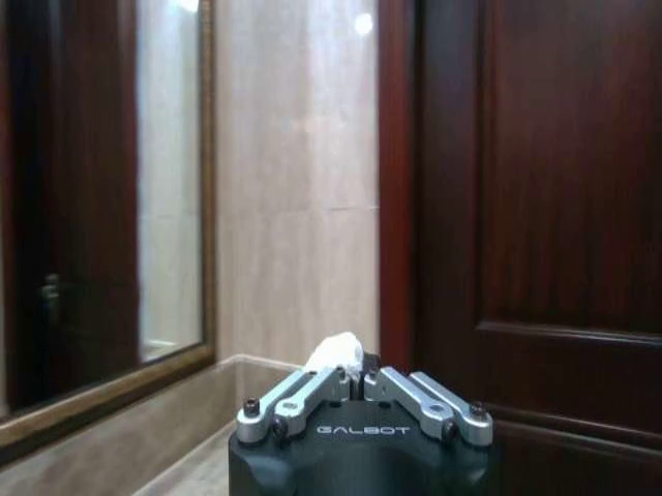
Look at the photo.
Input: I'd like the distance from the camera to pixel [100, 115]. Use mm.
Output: 1191
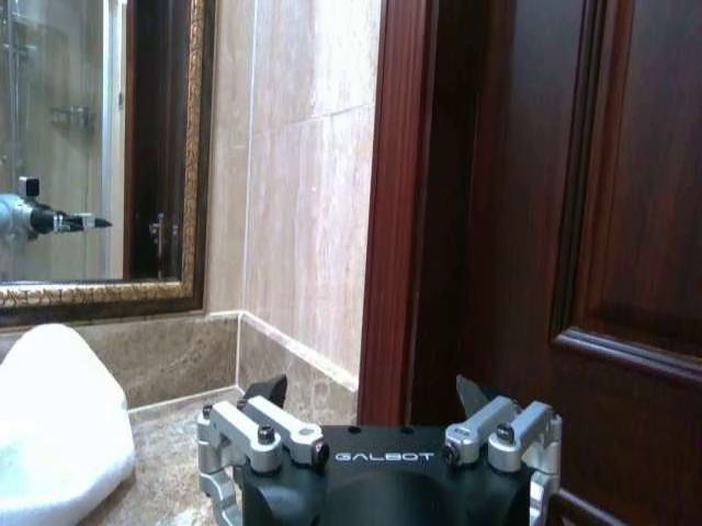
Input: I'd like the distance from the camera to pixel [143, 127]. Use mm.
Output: 1397
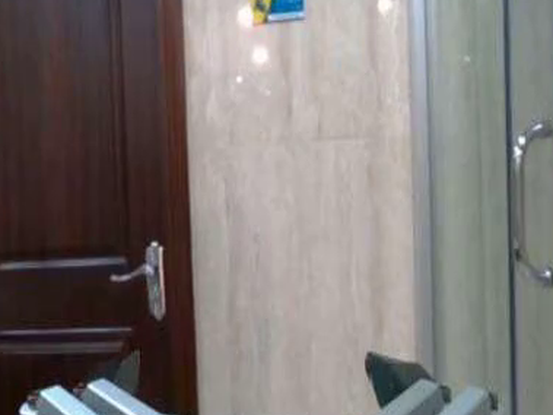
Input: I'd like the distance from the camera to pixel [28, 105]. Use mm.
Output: 1148
